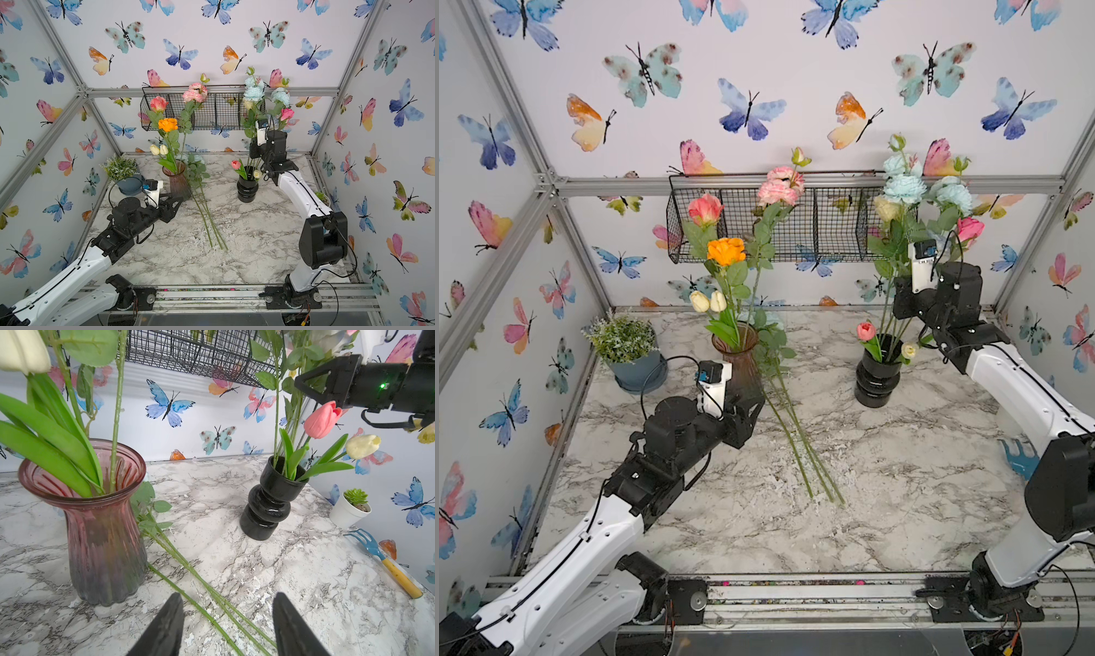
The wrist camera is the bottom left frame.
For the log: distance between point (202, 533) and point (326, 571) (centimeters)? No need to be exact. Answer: They're about 32 cm apart.
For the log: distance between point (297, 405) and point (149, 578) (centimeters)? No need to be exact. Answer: They're about 41 cm apart.
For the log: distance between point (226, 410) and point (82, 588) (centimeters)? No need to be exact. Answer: They're about 57 cm apart.
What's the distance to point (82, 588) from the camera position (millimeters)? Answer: Around 249 mm.
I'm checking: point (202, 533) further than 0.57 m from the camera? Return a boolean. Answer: False
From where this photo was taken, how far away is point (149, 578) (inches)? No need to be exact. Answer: Somewhere near 13 in.
